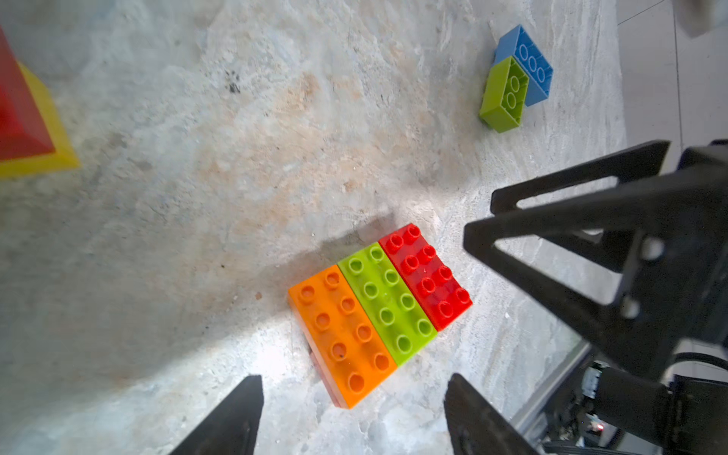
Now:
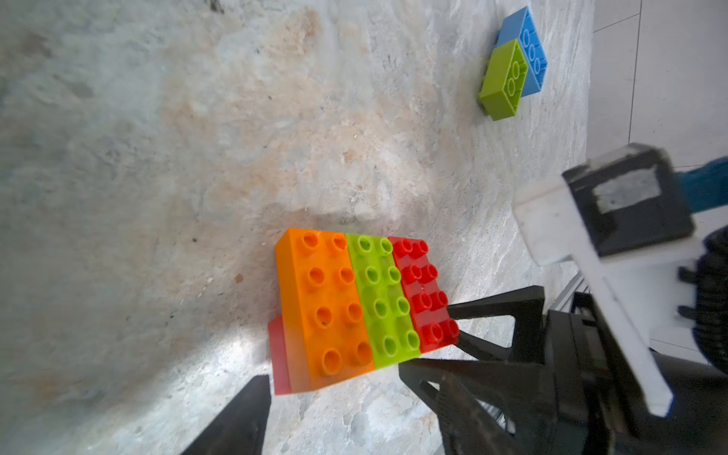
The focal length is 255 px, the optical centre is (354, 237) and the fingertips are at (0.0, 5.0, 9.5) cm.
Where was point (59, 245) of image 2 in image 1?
[130, 275]
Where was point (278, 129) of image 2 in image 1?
[286, 171]
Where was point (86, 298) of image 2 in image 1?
[147, 313]
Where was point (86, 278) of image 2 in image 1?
[147, 298]
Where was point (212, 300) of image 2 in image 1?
[238, 314]
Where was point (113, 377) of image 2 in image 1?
[165, 375]
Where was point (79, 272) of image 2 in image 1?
[143, 294]
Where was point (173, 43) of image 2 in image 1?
[204, 122]
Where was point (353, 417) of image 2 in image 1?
[369, 424]
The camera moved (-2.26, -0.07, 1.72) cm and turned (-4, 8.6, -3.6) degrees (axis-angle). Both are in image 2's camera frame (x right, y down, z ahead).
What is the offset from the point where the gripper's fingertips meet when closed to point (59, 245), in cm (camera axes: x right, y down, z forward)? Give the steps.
In image 1: (130, 275)
Lens distortion: small
Corrected for the turn = (130, 275) rotated by (4, -8.6, 3.6) degrees = (51, 244)
Parallax in x = 51 - 59 = -8 px, too small to triangulate
Depth by eye ~ 8.1 cm
Right of the camera = (x - centre x) * depth / focal length = (59 - 354) * 8.1 / 255 = -9.4 cm
Down from the camera = (y - centre y) * depth / focal length = (245 - 237) * 8.1 / 255 = 0.3 cm
From the fingertips = (right, down, depth) - fingertips = (-9.4, 0.3, 8.1) - (0.0, 5.0, 9.5) = (-9.4, -4.7, -1.4) cm
Between the fingers? no
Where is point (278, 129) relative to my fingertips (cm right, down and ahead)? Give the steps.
In image 1: (286, 171)
Lens distortion: small
Corrected for the turn = (286, 171) rotated by (4, -8.6, 3.6) degrees = (246, 142)
Parallax in x = 246 - 278 = -32 px
Pixels from centre = 246 - 354 = -108 px
Depth = (focal length * move right - pixels from centre * move ahead) / parallax = (255 * (-2.26) - (-108) * 1.72) / (-32) = (-576.3 - (-185.76)) / (-32) = -390.54 / (-32) = 12.2 cm
Right of the camera ~ -3.6 cm
Down from the camera ~ -4.9 cm
From the fingertips = (right, down, depth) - fingertips = (-3.6, -4.9, 12.2) - (0.0, 5.0, 9.5) = (-3.6, -9.9, 2.7) cm
Between the fingers? no
